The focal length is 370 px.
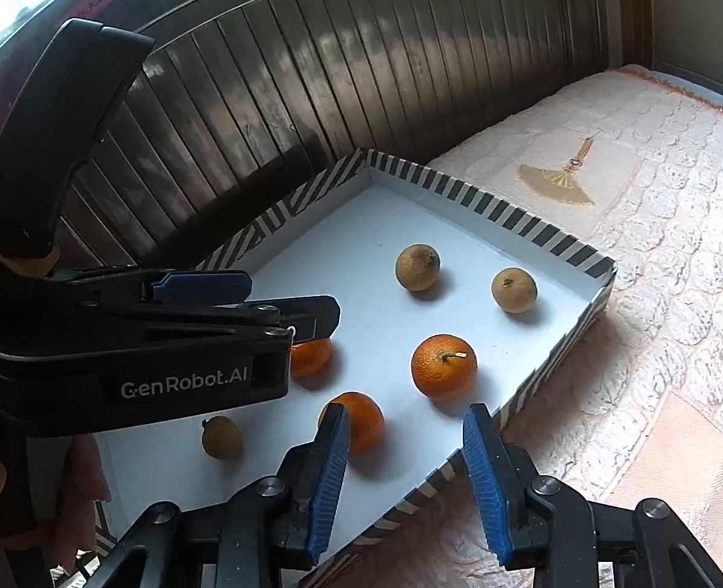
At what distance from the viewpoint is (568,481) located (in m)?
0.13

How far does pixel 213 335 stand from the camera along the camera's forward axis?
0.09 m

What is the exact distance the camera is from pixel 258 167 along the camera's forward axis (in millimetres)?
300

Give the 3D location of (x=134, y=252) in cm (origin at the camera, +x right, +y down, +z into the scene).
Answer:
(-19.2, -3.7, 27.1)

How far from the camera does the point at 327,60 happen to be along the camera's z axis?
275 mm

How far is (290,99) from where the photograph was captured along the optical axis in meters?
0.28

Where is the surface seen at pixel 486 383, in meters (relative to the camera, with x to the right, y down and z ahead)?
(0.062, 0.044, 0.175)

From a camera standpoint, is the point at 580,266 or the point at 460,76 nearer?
the point at 580,266

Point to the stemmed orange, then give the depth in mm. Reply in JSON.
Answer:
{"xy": [444, 366], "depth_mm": 159}

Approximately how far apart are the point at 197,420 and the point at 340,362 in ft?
0.35

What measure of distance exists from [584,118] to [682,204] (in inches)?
6.16

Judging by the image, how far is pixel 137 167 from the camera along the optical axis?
240 mm

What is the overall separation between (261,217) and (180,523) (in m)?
0.24

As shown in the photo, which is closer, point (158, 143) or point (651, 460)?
point (651, 460)

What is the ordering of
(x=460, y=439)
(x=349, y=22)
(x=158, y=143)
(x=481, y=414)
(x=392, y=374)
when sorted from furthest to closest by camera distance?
1. (x=349, y=22)
2. (x=158, y=143)
3. (x=392, y=374)
4. (x=460, y=439)
5. (x=481, y=414)

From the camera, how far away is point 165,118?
23.3 cm

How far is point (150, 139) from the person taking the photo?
0.23 m

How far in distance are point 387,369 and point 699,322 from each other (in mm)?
185
